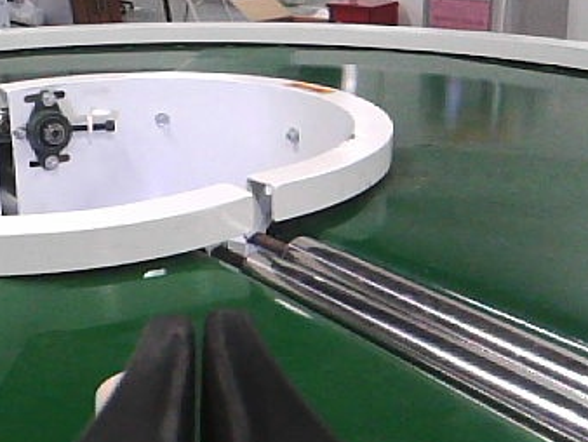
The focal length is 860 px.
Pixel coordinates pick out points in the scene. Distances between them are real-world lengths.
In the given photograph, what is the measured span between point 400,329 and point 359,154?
26.3 cm

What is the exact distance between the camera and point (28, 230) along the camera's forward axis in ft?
1.992

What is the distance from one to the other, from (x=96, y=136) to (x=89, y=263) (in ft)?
1.821

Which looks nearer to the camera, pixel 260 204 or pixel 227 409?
pixel 227 409

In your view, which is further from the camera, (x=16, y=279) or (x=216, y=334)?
(x=16, y=279)

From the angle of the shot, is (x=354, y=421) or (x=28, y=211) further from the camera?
(x=28, y=211)

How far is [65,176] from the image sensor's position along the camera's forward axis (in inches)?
45.01

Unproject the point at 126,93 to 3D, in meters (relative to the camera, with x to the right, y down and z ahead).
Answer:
(-0.228, -0.175, 1.149)

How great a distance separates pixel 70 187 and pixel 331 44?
27.34 inches

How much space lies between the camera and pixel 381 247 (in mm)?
703

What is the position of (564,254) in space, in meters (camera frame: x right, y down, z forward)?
(0.203, 0.024, 0.688)

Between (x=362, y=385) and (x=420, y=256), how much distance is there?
20.1 cm

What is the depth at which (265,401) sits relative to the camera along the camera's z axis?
94 mm

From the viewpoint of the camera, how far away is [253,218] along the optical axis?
68.8 cm

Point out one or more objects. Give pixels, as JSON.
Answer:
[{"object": "broom", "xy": [108, 390]}]

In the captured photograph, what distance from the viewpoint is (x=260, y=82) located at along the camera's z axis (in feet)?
3.664

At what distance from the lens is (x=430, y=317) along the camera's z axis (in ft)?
1.918

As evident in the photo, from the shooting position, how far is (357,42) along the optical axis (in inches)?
64.07
